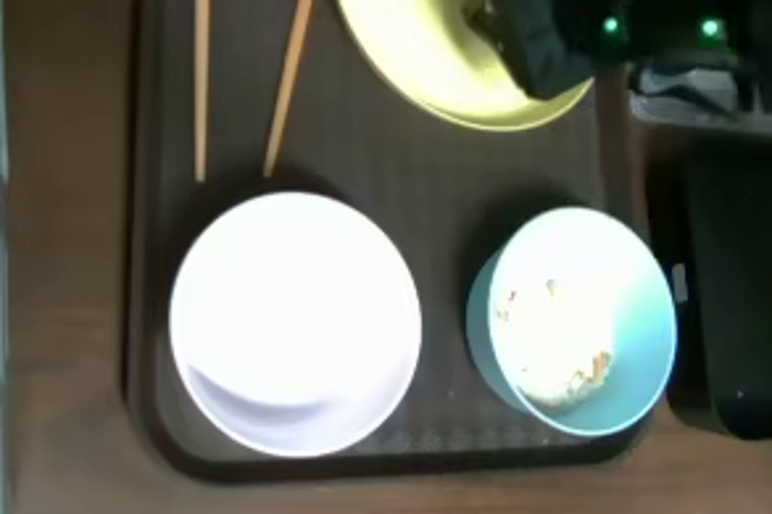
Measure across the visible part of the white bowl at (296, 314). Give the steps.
Physical size ≈ 12.0 cm
Opposite edges: (295, 193), (295, 454)
Size in the image = 454 − 193 = 261 px
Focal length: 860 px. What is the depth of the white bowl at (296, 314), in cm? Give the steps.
Depth = focal length × physical size / size in the image = 860 × 12.0 / 261 = 39.5 cm
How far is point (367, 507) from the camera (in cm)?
43.7
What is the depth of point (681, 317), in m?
0.515
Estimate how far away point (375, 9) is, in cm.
49.0
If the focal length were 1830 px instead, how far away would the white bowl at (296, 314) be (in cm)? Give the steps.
Depth = focal length × physical size / size in the image = 1830 × 12.0 / 261 = 84.1 cm
